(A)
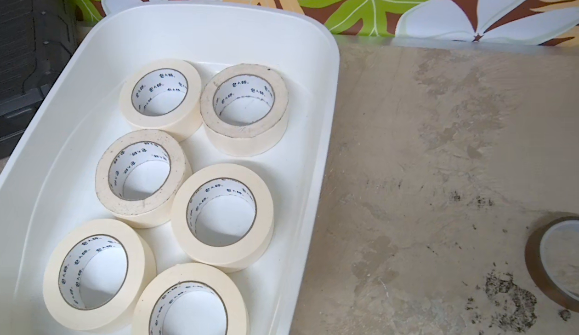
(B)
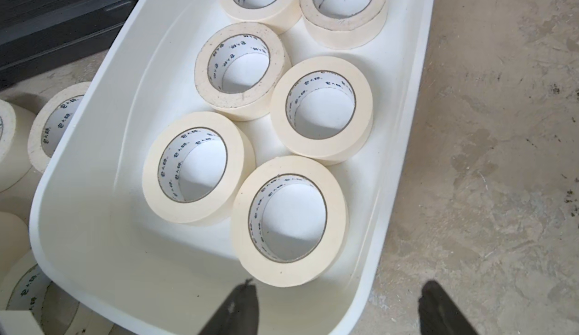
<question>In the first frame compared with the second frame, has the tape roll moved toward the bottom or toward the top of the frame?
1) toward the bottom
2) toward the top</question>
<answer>1) toward the bottom</answer>
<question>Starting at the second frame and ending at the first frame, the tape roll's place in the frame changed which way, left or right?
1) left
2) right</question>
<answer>1) left</answer>
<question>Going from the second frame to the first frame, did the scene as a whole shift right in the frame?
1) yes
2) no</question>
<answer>2) no</answer>
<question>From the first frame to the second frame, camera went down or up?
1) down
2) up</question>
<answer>1) down</answer>
